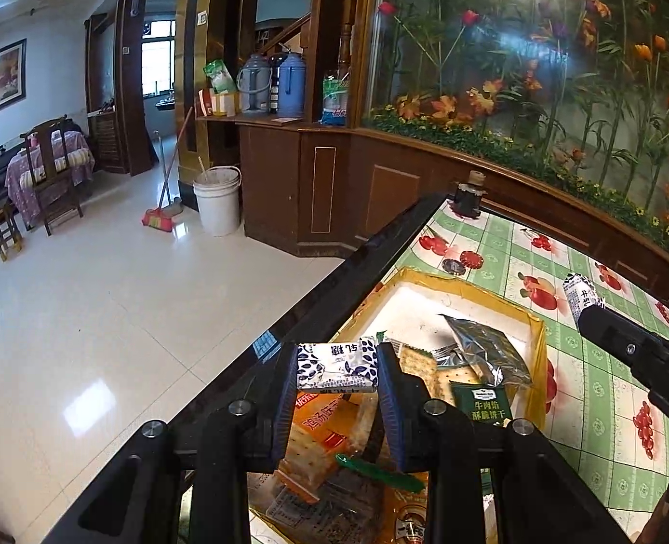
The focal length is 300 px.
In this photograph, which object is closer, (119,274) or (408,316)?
(408,316)

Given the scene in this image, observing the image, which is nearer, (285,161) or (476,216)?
(476,216)

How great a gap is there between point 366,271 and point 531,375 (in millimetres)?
234

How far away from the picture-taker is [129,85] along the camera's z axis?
7.232ft

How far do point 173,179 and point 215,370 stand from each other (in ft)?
6.123

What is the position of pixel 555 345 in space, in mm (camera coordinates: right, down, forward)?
(282, 93, 295)

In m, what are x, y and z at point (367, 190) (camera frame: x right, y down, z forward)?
(0.161, -0.398, 1.417)

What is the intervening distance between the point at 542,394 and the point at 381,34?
1.464 meters

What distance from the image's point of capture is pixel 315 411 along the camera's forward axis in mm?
179

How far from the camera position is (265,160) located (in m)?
1.437

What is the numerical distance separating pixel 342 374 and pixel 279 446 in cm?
4.2

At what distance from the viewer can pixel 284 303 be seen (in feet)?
4.567

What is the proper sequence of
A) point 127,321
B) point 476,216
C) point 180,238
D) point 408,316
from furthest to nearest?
point 180,238
point 127,321
point 476,216
point 408,316

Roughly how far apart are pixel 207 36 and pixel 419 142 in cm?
145.2

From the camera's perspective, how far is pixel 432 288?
334 mm

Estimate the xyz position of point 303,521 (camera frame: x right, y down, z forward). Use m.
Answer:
(-0.018, 0.144, 0.126)

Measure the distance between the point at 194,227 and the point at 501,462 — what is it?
82.88 inches

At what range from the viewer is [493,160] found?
108.5cm

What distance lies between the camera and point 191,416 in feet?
0.674

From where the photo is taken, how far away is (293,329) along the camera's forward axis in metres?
0.293

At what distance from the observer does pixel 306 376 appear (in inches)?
4.29

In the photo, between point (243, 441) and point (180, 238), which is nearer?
point (243, 441)

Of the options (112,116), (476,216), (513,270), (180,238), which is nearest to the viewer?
(513,270)
